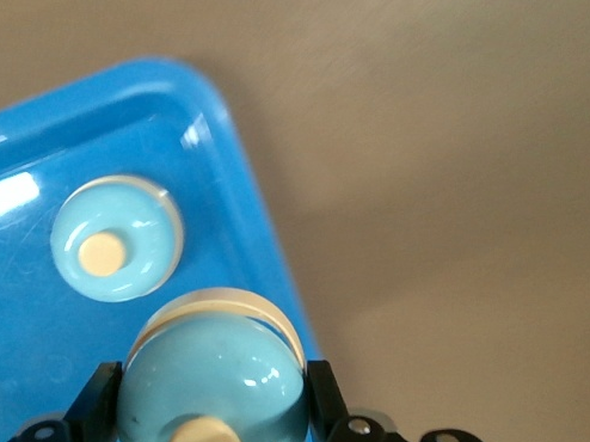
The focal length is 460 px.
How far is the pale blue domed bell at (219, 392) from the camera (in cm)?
13.0
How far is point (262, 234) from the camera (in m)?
0.214
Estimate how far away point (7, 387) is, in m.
0.256
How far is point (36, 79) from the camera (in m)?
0.233
